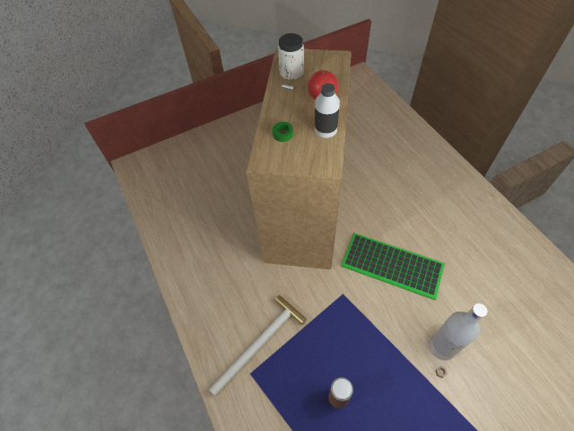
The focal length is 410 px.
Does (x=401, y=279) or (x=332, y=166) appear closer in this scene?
(x=332, y=166)

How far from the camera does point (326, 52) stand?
116.4 centimetres

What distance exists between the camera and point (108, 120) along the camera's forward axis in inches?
57.40

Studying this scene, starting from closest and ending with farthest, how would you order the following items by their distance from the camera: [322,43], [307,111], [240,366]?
1. [307,111]
2. [240,366]
3. [322,43]

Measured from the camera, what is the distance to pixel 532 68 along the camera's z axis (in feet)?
5.390

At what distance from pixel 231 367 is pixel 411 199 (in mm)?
823

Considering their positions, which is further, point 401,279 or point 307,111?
point 401,279

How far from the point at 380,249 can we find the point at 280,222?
0.400m

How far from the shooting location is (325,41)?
1668 mm

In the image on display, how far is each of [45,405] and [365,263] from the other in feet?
5.864

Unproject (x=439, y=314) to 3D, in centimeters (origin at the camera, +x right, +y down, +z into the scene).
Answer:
(45.6, 29.5, 121.2)

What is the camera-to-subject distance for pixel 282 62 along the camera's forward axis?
106.1 centimetres

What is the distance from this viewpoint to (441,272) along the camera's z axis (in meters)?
1.270

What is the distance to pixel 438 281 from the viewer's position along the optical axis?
125.4 cm

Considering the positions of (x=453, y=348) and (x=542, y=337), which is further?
(x=542, y=337)

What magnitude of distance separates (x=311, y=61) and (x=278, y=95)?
0.165 metres

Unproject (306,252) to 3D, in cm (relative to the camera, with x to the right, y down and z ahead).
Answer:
(5.8, 11.3, 123.0)

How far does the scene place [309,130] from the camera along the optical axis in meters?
1.000

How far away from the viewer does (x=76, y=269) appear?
2404 millimetres

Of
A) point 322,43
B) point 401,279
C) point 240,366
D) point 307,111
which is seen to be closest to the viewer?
point 307,111

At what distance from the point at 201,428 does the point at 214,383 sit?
999mm

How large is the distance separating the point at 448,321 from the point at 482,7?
133.9cm

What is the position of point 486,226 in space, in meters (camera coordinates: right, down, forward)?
(0.672, 0.038, 1.368)
